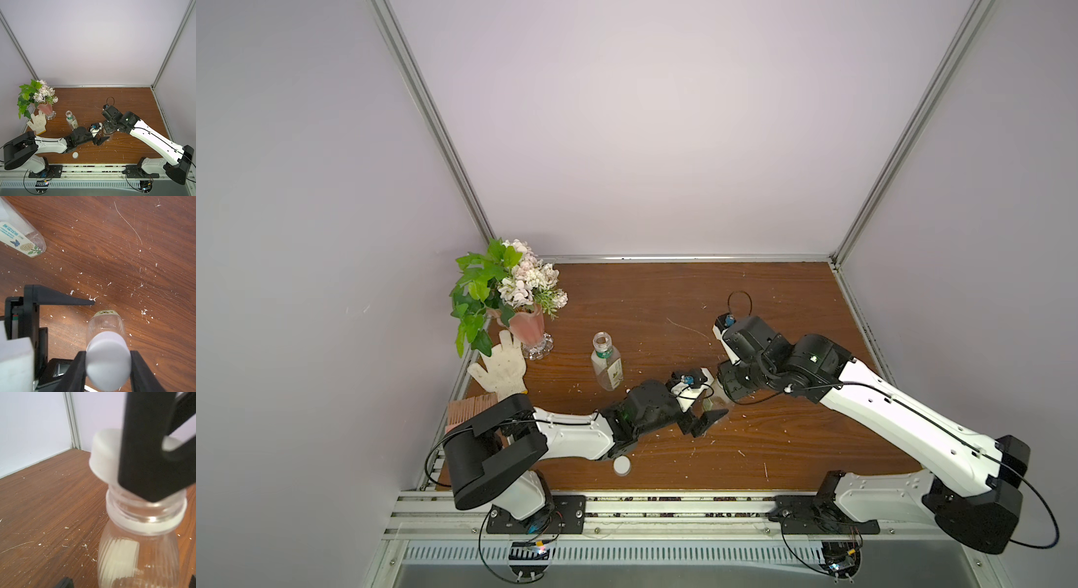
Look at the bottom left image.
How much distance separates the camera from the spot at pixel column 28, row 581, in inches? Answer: 9.0 inches.
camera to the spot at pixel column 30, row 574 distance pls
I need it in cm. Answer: 23.5 centimetres.
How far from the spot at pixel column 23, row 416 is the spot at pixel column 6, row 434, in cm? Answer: 8.7 centimetres.
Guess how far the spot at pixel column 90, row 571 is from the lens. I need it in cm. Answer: 22.2 centimetres.
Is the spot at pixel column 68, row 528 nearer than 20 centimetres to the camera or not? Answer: No.
